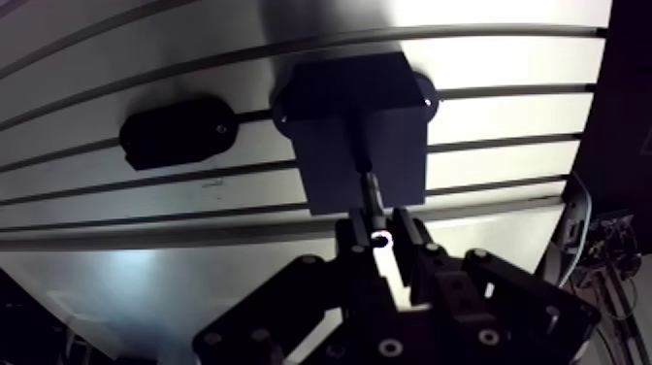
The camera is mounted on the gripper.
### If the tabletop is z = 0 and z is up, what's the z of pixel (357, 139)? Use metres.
About 0.071m

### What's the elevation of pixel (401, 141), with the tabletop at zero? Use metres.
About 0.071m

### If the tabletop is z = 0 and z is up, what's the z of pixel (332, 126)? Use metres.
About 0.071m

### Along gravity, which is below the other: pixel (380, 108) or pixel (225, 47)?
Pixel (225, 47)

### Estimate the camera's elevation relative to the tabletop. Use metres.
About 0.236m

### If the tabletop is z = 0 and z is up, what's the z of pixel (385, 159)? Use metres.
About 0.071m

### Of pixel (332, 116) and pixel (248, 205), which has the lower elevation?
Pixel (248, 205)

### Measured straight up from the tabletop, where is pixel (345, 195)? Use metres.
About 0.070m

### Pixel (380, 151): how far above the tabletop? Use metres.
About 0.071m

